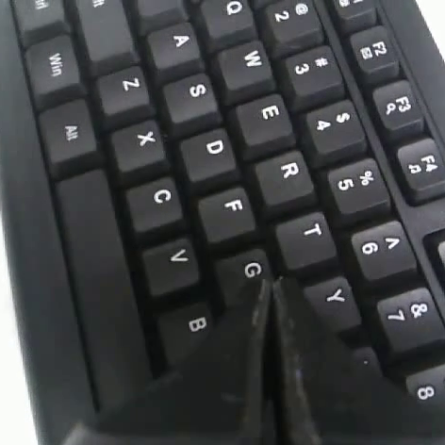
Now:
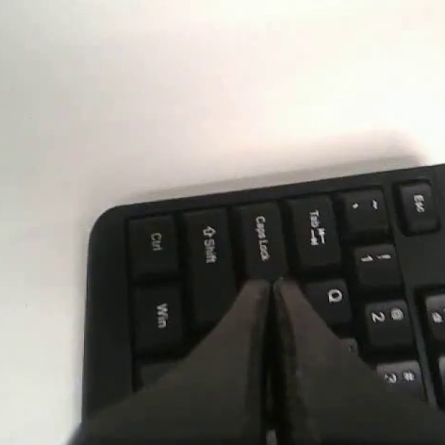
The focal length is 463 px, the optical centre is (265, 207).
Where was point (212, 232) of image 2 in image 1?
out of view
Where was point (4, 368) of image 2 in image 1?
out of view
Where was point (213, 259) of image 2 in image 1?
[101, 3]
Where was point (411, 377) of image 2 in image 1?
[326, 64]
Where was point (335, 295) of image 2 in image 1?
[234, 7]
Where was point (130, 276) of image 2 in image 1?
[20, 41]
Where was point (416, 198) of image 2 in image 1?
out of view
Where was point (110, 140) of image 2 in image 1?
out of view
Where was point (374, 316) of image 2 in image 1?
[279, 17]
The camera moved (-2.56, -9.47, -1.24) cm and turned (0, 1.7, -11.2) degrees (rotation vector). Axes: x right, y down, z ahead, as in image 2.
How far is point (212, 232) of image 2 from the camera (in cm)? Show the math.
In image 1: out of view, so can't triangulate
Depth by eye ≈ 16.6 cm
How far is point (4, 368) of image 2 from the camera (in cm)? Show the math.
In image 1: out of view, so can't triangulate
Depth by eye ≈ 17.2 cm
